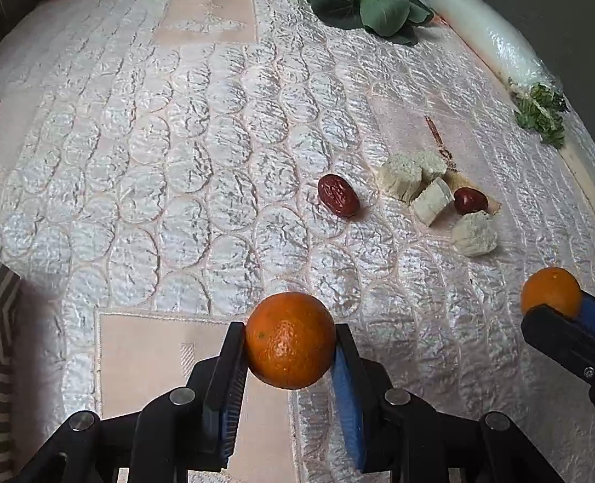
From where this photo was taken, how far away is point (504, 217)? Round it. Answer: ~9 in
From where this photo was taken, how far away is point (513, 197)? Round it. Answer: ~10 in
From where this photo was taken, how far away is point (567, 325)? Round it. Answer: ~4 in
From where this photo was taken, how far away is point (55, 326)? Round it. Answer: ~6 in
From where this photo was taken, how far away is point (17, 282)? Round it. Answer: ~6 in
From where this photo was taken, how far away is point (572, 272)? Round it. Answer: ~9 in
